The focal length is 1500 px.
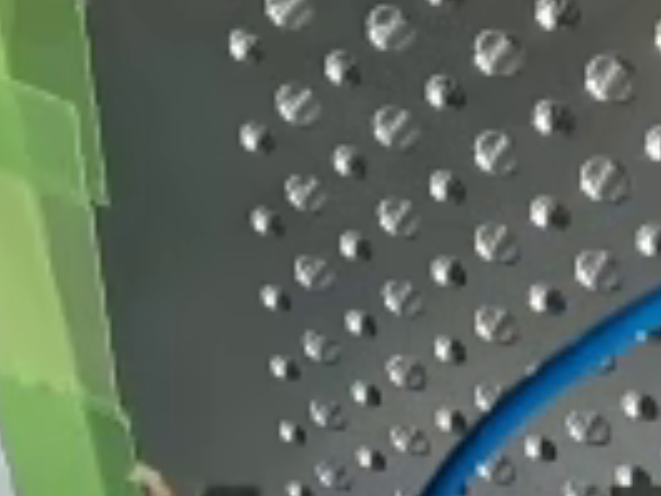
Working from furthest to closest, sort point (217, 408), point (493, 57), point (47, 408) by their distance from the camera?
point (47, 408) > point (217, 408) > point (493, 57)

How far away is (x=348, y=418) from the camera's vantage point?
330 millimetres

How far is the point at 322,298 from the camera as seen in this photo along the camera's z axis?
31.0cm

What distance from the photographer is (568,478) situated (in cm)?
30.7

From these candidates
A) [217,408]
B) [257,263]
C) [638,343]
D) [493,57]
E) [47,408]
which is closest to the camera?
[493,57]

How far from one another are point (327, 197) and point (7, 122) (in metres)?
0.077

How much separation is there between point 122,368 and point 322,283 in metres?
0.072

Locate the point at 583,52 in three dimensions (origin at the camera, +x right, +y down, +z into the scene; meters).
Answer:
(0.041, -0.032, 0.245)

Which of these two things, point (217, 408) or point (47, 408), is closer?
point (217, 408)

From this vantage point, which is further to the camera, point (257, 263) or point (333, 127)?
point (257, 263)

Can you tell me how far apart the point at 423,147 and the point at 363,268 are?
0.117 ft

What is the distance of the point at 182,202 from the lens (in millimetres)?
314

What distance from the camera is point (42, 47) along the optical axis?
1.004ft

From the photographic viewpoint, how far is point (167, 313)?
1.109 feet

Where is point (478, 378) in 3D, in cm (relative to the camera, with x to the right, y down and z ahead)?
(3.0, 2.6, 30.2)

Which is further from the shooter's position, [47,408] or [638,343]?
[47,408]

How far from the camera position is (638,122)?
0.814ft

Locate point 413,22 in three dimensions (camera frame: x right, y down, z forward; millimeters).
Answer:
(14, -38, 258)

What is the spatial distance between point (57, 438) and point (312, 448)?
0.083 metres

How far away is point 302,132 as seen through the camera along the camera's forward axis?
0.285m

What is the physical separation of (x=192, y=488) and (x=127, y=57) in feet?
0.411

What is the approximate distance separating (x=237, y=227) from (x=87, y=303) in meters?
0.057

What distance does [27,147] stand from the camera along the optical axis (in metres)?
0.327
